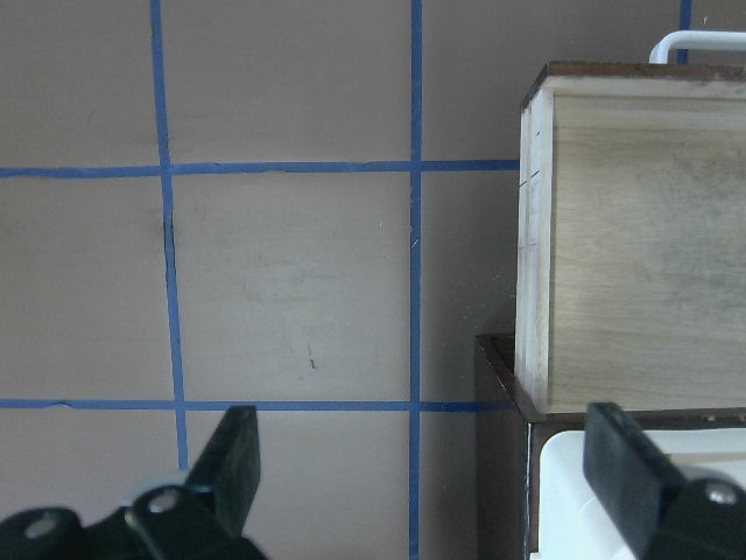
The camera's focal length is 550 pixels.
Pointing the fingers straight at the handle calls for a shift of 18.4 cm right and 15.3 cm up.
